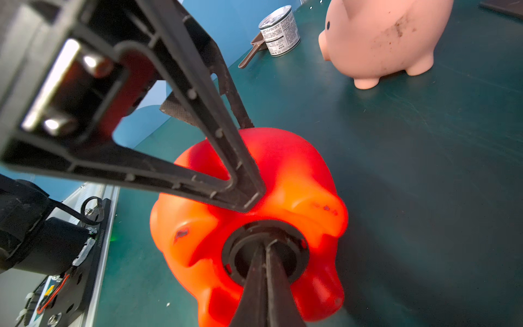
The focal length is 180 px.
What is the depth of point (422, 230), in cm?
12.3
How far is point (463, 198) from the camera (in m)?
0.124
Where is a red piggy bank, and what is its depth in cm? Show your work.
Position in the image: (291, 175)
Opposite edges: (178, 280), (337, 194)
Apparent size = √((337 − 178)² + (280 − 194)²) = 181 px
Physical size ≈ 9.4 cm
Distance from the camera = focal length × physical size ÷ apparent size = 180 × 9.4 ÷ 181 = 9.3 cm
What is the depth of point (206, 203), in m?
0.076
